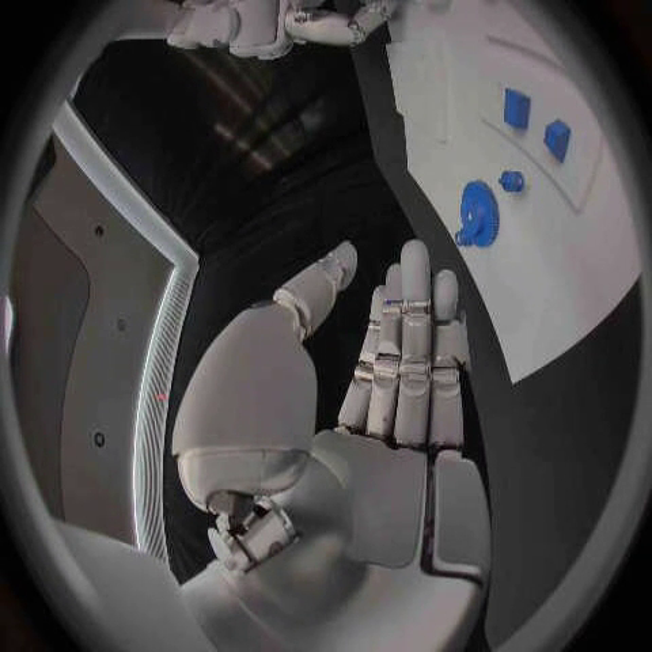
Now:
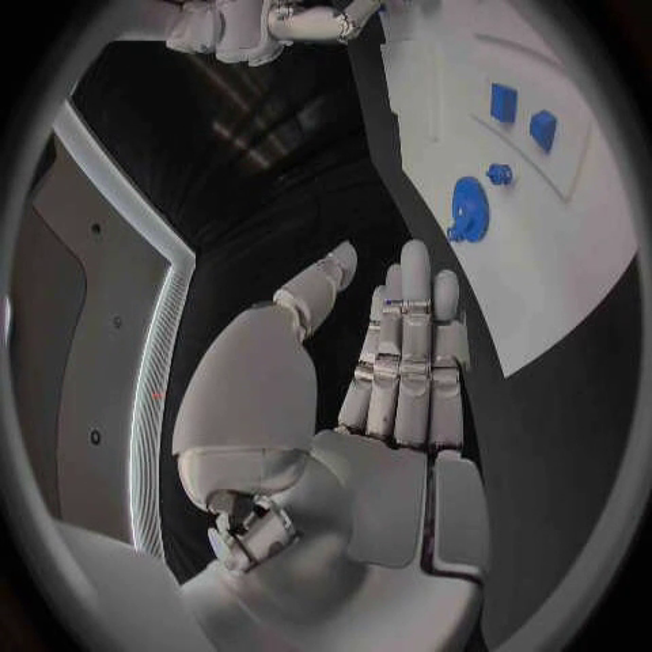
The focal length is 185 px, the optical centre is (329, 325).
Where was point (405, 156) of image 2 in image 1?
[411, 157]
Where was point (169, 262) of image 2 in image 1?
[172, 264]
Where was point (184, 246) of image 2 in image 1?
[186, 248]
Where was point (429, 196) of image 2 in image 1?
[436, 198]
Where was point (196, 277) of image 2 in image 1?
[199, 279]
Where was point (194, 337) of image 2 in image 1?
[197, 339]
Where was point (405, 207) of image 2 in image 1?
[410, 209]
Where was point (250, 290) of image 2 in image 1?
[253, 291]
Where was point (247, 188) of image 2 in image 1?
[250, 189]
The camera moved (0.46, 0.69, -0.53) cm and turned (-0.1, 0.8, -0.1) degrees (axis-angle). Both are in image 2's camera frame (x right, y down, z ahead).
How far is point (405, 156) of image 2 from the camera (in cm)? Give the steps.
Match in image 1: (411, 157)
Lens distortion: too large to triangulate
Depth by eye ≈ 29.5 cm
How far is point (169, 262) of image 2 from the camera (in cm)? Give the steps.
Match in image 1: (172, 264)
Lens distortion: too large to triangulate
Depth by eye ≈ 117.0 cm
